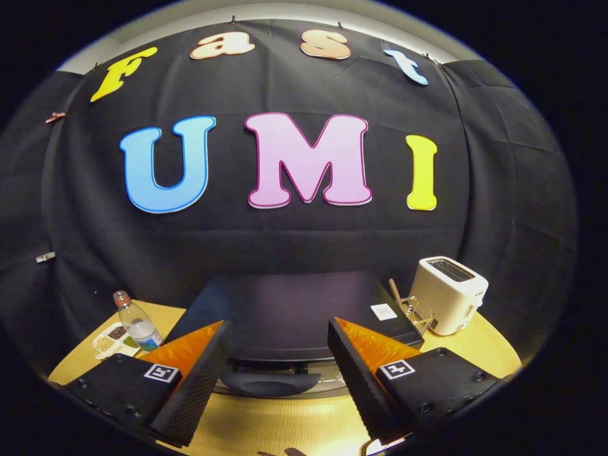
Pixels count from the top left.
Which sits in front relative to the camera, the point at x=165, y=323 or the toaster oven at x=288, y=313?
The toaster oven at x=288, y=313.
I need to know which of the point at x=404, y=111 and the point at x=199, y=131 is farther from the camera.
The point at x=404, y=111.
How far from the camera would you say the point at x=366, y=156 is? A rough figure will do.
559 millimeters.
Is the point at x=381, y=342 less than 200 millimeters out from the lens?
Yes.
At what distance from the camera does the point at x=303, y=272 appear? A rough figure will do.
598 millimeters.
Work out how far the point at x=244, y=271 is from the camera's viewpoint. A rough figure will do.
566 millimeters.
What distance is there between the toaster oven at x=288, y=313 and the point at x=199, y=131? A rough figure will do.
571 millimeters.
